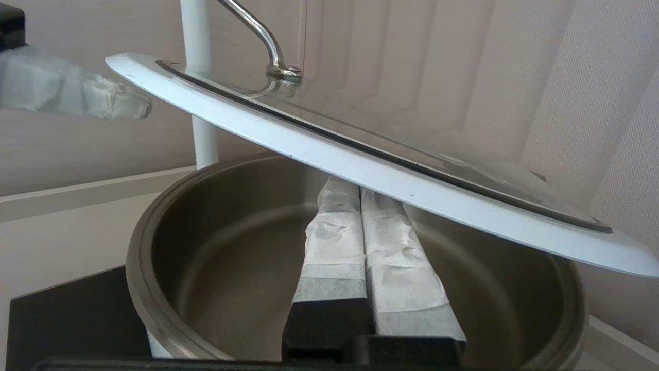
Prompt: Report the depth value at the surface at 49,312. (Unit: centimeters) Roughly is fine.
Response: 29 centimeters

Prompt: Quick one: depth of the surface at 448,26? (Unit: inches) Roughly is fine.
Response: 16 inches

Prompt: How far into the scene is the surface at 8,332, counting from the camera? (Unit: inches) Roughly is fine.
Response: 11 inches

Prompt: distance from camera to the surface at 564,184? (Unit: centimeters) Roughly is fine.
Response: 33 centimeters

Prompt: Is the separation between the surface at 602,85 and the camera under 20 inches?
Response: yes

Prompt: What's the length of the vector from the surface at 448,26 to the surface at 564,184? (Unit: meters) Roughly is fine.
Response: 0.23 meters

